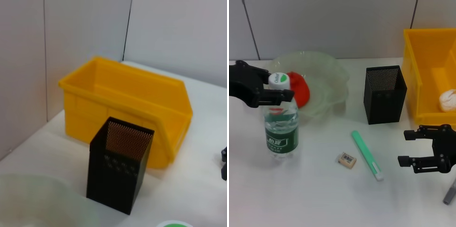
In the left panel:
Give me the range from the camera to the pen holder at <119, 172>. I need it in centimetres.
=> 38.7 cm.
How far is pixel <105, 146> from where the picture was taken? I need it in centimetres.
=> 46.3 cm.
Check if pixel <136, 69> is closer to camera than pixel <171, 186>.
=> Nope.
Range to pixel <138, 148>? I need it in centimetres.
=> 44.4 cm.
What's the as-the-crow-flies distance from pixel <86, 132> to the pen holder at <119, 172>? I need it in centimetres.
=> 16.0 cm.
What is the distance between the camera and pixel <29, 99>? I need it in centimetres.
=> 50.3 cm.
